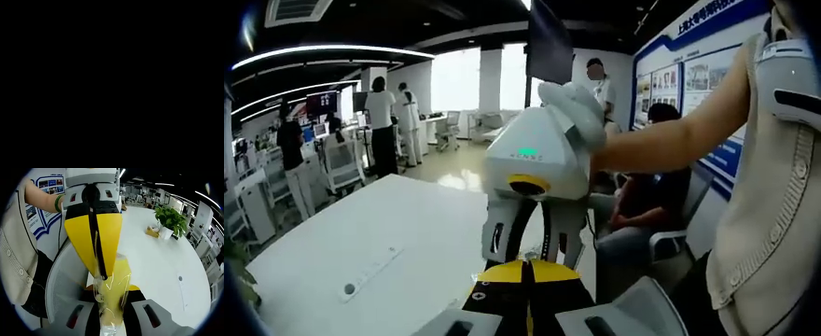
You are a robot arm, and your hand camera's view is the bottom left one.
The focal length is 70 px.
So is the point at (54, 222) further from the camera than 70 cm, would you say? yes
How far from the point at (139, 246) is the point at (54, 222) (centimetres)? about 183.4 cm
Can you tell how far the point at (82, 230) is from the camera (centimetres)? about 5.7 cm
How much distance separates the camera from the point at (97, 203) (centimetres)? about 7.0 cm
